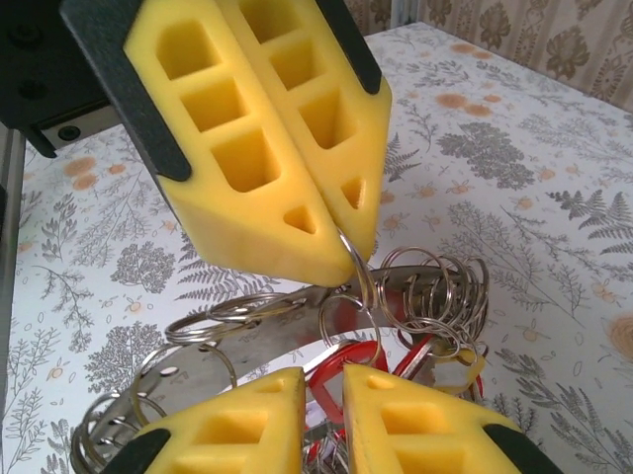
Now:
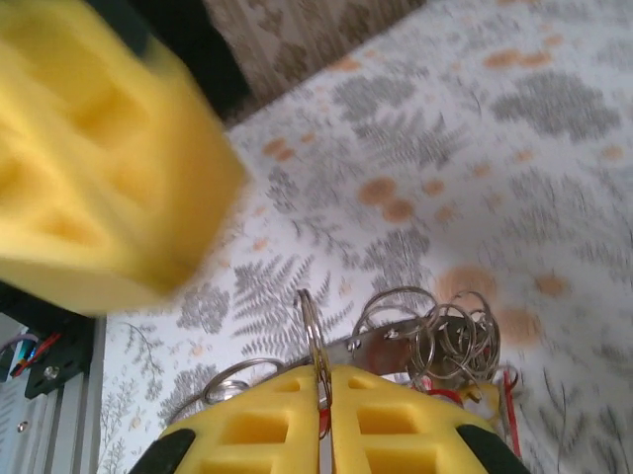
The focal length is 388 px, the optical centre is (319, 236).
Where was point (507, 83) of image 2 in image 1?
[454, 123]
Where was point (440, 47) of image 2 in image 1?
[401, 72]
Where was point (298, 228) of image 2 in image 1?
hidden
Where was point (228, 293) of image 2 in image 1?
[174, 256]
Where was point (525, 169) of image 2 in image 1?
[461, 201]
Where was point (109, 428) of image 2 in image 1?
[19, 376]
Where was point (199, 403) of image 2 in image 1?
[135, 358]
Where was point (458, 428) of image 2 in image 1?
on the gripper
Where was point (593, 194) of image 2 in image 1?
[509, 233]
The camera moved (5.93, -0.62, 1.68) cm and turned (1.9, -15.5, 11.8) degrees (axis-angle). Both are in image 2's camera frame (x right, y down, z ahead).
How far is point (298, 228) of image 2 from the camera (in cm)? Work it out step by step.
Match in image 1: hidden, so can't triangulate
Depth by eye ≈ 39.7 cm
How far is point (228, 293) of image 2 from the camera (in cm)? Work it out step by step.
Match in image 1: (174, 256)
Lens distortion: small
Corrected for the turn = (174, 256) rotated by (-1.9, 15.5, -11.8) degrees = (292, 285)
Disparity in x = 292 - 228 = 64 px
Pixels from centre = 292 - 319 = -27 px
Depth = (focal length * move right - pixels from centre * move ahead) / disparity = (388 * 5.93 - (-27) * 1.68) / 64 = (2300.84 - (-45.36)) / 64 = 2346.2 / 64 = 36.7 cm
